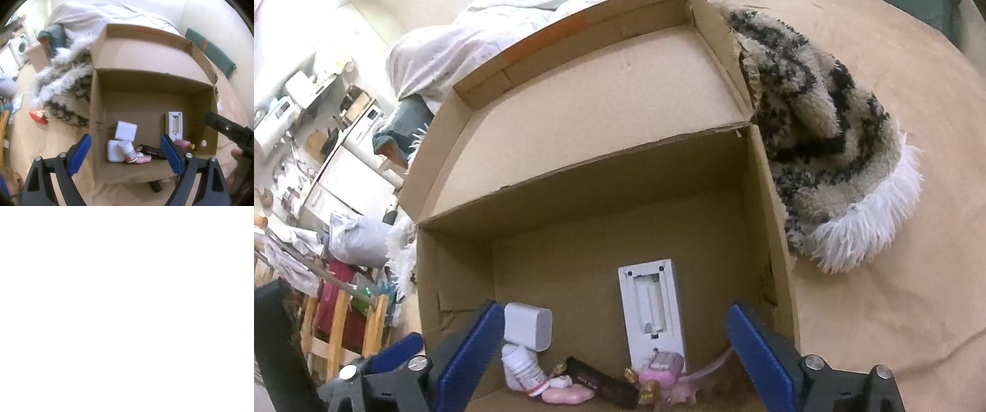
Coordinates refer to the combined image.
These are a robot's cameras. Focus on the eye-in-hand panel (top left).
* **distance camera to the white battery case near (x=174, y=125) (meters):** 0.23
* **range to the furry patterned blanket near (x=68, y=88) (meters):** 0.19
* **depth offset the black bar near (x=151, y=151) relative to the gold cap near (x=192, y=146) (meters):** 0.05
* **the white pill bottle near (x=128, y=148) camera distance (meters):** 0.18
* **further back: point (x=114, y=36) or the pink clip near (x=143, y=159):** point (x=114, y=36)
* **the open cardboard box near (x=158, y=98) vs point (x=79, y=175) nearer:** point (x=79, y=175)
